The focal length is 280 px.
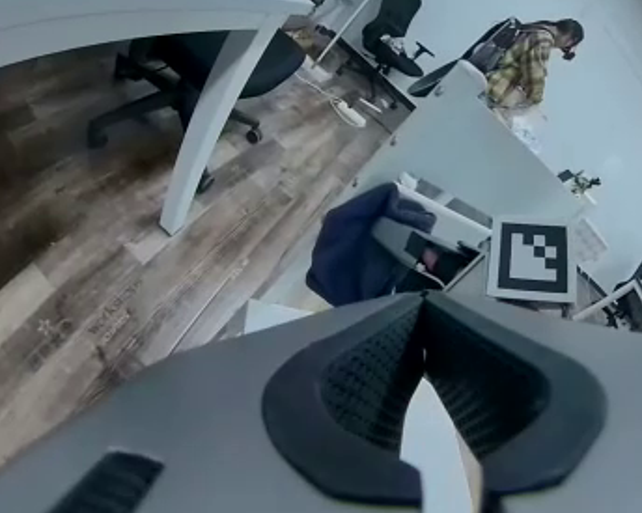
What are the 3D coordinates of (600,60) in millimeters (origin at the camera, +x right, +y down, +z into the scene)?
(2451, -1648, 1269)

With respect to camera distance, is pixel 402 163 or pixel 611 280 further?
pixel 611 280

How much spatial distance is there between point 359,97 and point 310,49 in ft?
1.72

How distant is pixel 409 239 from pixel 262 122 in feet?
4.05

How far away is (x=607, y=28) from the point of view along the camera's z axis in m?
1.05

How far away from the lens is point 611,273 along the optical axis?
8.583 feet

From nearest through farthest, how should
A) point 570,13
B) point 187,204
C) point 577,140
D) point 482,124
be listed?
point 482,124 < point 187,204 < point 570,13 < point 577,140

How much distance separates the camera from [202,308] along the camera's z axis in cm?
82.3

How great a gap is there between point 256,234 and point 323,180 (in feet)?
1.53

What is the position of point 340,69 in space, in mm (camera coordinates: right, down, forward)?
(74, -1454, 1944)

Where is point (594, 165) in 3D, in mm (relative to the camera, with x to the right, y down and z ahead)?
(2780, -768, 1909)

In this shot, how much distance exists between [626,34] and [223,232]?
3.44m

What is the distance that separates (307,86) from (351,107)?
0.36 metres

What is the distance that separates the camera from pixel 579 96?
157.4 centimetres

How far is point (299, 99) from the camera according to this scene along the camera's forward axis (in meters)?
1.51

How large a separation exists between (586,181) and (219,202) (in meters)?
1.87

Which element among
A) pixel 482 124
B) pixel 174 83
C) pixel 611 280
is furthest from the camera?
pixel 611 280

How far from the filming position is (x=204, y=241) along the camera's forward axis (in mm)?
906

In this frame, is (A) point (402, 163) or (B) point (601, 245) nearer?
(A) point (402, 163)

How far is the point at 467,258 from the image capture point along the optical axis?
204mm

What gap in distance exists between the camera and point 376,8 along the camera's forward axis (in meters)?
1.86

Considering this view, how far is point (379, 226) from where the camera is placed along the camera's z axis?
27.5cm

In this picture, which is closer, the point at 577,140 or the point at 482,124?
the point at 482,124
